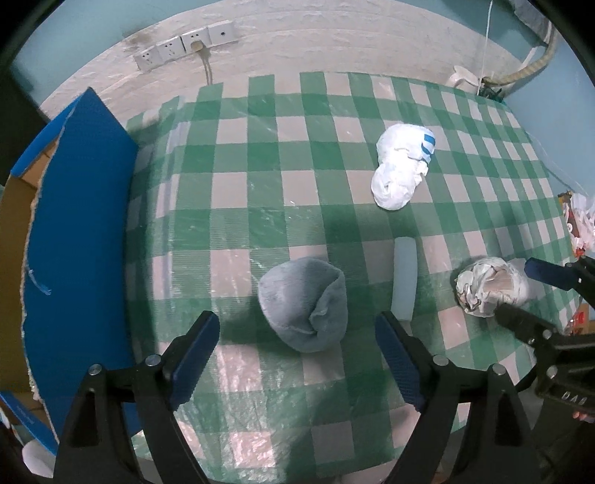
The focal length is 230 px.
Give the 3D distance separating the point at (434, 269) and the green checked tablecloth at pixel (260, 185).
(A) 171 mm (B) 568 mm (C) 255 mm (D) 381 mm
(A) 171 mm
For this image, is the rolled grey sock at pixel (303, 303) less than 60 mm away from the camera?
(A) No (B) Yes
(A) No
Please tell me the depth of the point at (225, 190) as seen from the camera.
(A) 179 mm (B) 120 mm
(A) 179 mm
Need depth of the pale blue sponge block at pixel (403, 279) from the camera.
(A) 165 mm (B) 339 mm (C) 1443 mm (D) 700 mm
(A) 165 mm
distance from camera to the point at (110, 314)?
(A) 63 mm (B) 137 mm (C) 297 mm
(B) 137 mm
Give me the depth of the point at (434, 269).
(A) 104 mm (B) 179 mm
(B) 179 mm
